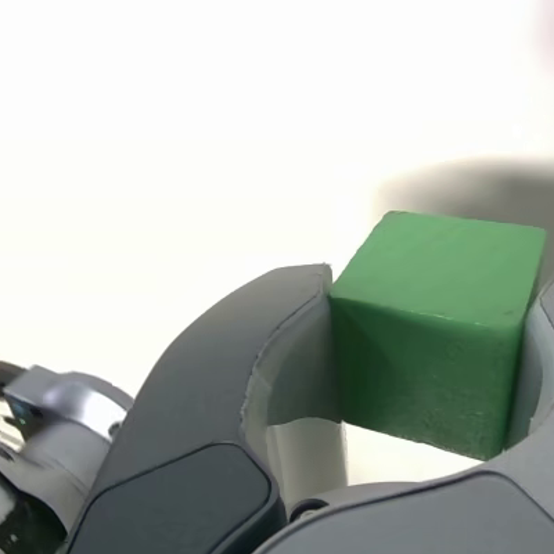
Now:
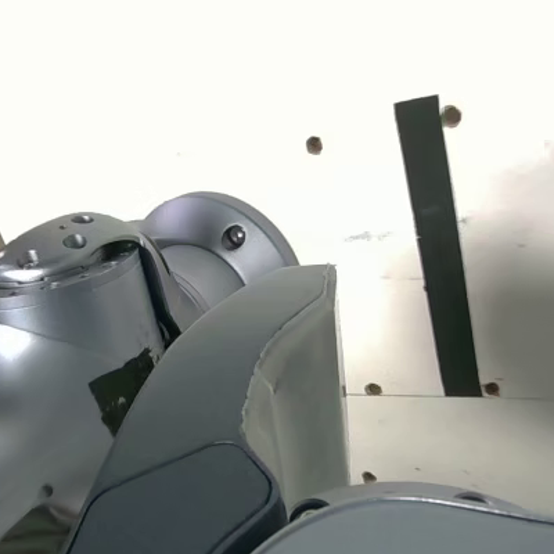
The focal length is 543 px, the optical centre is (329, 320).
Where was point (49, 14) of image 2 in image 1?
out of view
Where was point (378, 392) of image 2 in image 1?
hidden
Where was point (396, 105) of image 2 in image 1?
hidden
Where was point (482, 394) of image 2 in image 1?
hidden
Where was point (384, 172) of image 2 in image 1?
hidden
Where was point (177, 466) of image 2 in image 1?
on the gripper
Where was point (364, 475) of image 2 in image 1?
hidden
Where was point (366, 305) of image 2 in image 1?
hidden
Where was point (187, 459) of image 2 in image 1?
on the gripper
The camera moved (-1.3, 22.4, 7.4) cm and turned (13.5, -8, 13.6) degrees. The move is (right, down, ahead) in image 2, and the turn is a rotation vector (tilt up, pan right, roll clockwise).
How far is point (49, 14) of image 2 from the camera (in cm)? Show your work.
Same point in image 1: out of view, so can't triangulate
Estimated depth ≈ 27.2 cm
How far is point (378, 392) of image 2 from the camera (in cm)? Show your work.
Same point in image 1: hidden, so can't triangulate
Estimated depth ≈ 30.5 cm
